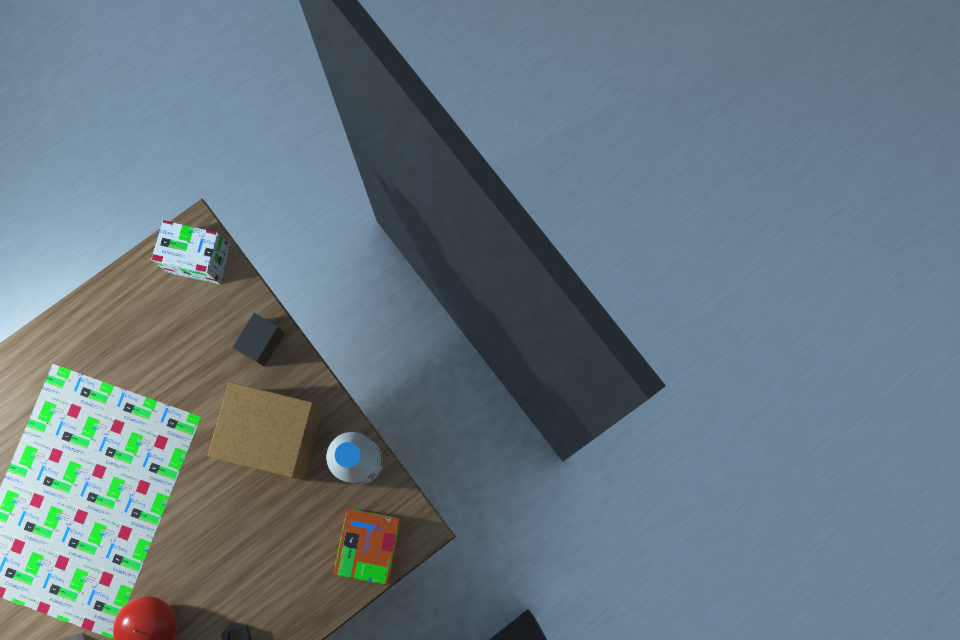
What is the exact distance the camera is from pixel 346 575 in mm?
1398

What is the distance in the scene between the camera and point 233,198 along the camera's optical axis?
2.20m

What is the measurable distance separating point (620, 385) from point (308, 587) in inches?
21.89

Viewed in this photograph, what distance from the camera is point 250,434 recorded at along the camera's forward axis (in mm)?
1364

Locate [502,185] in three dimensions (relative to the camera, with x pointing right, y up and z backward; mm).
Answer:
(21, 126, -1055)

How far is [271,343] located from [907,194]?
136.4 cm

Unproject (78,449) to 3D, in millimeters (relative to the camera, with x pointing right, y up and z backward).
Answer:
(-520, -168, -1455)

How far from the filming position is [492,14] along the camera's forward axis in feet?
7.42

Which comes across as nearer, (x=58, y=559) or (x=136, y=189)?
(x=58, y=559)

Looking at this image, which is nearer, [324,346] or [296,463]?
[296,463]

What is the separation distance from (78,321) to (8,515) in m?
0.26

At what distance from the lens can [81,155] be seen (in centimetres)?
221.2

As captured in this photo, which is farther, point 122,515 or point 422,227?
point 422,227

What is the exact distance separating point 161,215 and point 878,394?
1.42 meters

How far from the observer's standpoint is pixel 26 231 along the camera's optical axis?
218.5 centimetres

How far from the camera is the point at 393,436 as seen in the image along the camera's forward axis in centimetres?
211.4

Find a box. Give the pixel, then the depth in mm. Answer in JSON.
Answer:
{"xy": [191, 252], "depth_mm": 1423}

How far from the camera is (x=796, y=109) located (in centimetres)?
222.6
